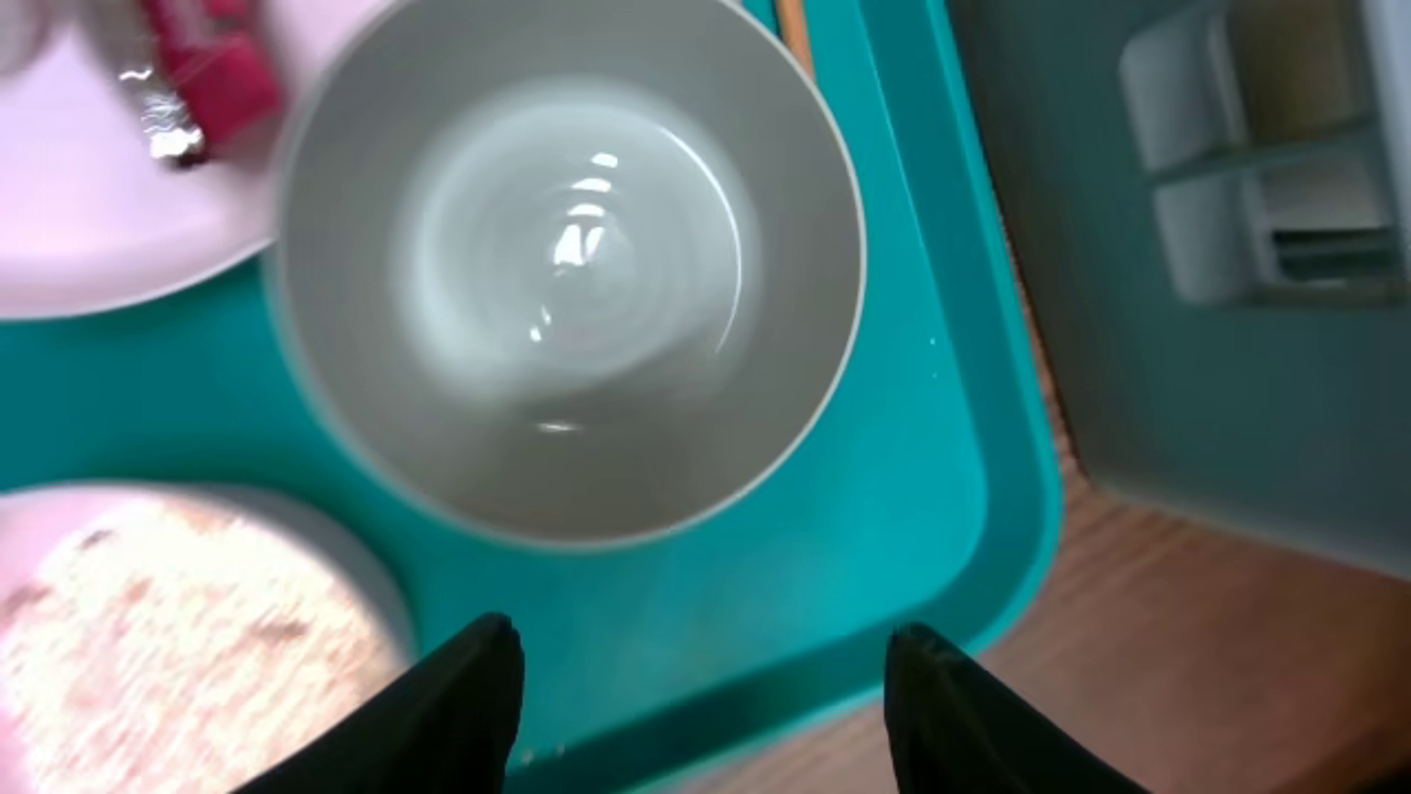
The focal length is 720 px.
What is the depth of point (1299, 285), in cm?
14.0
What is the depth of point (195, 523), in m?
0.164
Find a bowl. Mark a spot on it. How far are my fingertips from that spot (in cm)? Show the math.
Where the fingertips would meet: at (700, 652), depth ~ 9.5 cm
Bowl: at (569, 250), depth ~ 18.7 cm
Ahead = object depth - fingertip depth = 18.7 - 9.5 = 9.2 cm
Right of the fingertips ~ -3.5 cm
Down from the fingertips ~ -7.3 cm
Straight-line distance = sqrt(ahead**2 + right**2 + down**2) = sqrt(9.2**2 + (-3.5)**2 + (-7.3)**2) = 12.3 cm
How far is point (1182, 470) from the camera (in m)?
0.189
